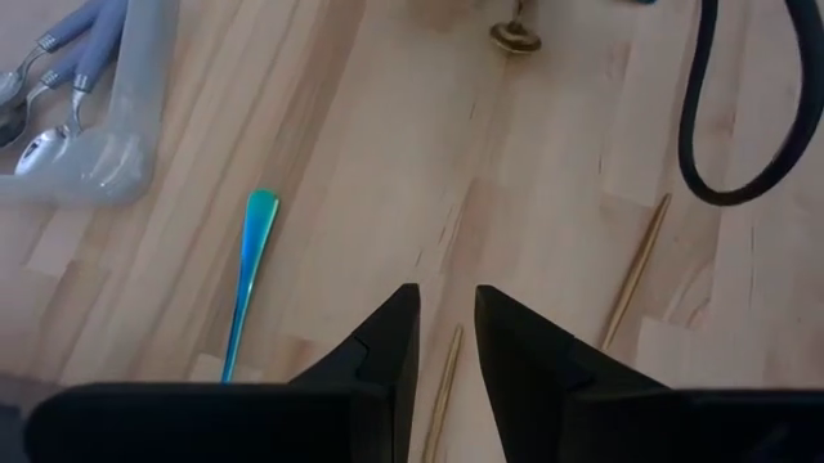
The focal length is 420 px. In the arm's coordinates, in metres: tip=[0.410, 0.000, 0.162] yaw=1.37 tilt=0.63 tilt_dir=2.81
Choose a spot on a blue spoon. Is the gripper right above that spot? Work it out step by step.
Blue spoon: at (262, 206)
Going straight down, the gripper lands at: (407, 334)
Gap right in the image ≈ -0.095 m
Gap up in the image ≈ 0.080 m
Image right, in the arm's axes = (cos(yaw), sin(yaw)) = (cos(1.37), sin(1.37)) = (0.199, 0.980)
Image up, in the arm's axes = (-sin(yaw), cos(yaw)) = (-0.980, 0.199)
Move = gap right × image right + gap up × image up = -0.095 × (0.199, 0.980) + 0.080 × (-0.980, 0.199) = (-0.097, -0.077) m
Goal = tip + move = (0.410, 0.000) + (-0.097, -0.077) = (0.313, -0.077) m
Length of the move = √((-0.097)² + (-0.077)²) = 0.124 m
Lined up (within 0.02 m)? 0.124 ≥ 0.02, so no
